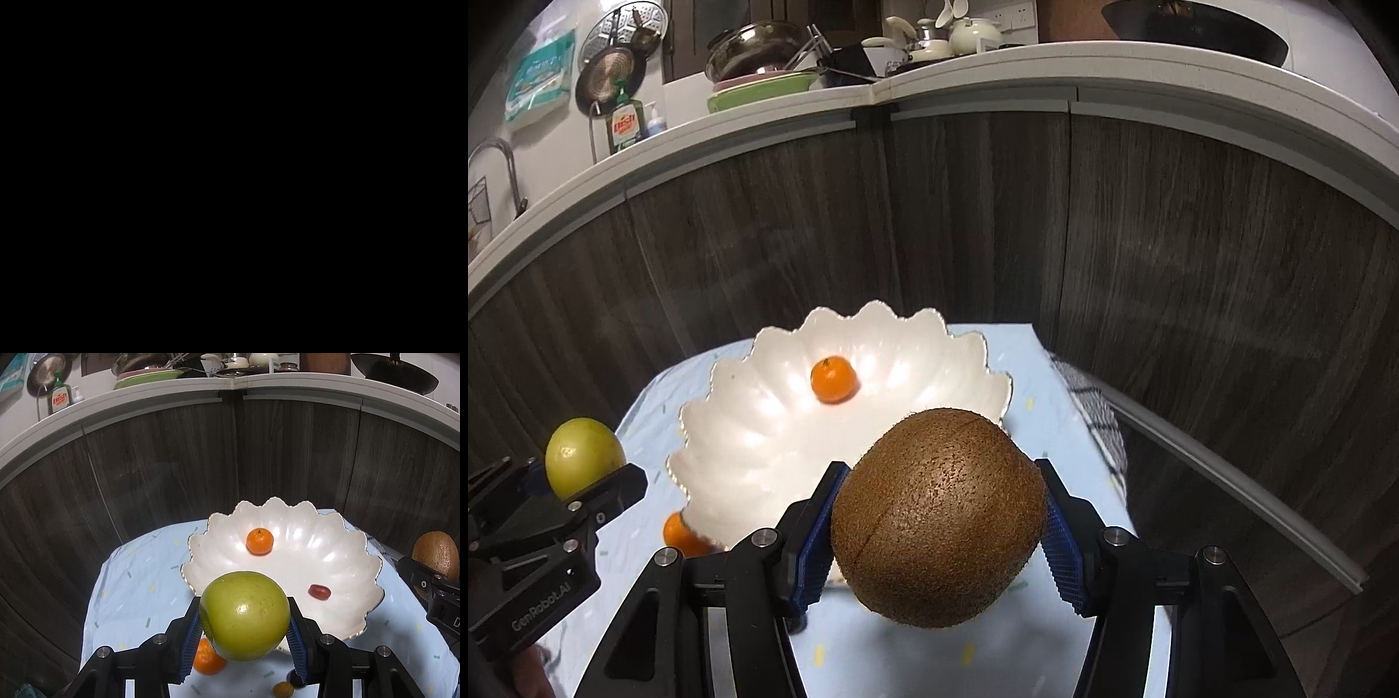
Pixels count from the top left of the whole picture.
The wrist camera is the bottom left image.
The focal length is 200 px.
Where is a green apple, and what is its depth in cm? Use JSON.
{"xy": [245, 616], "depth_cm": 7.9}
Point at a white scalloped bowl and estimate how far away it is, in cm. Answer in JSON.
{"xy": [348, 566], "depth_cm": 29.0}
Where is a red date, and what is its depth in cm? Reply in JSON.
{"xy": [319, 591], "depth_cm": 26.5}
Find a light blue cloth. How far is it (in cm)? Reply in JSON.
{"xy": [126, 589], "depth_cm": 29.5}
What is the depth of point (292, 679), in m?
0.182
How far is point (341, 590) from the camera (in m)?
0.272
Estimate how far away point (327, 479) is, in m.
0.453
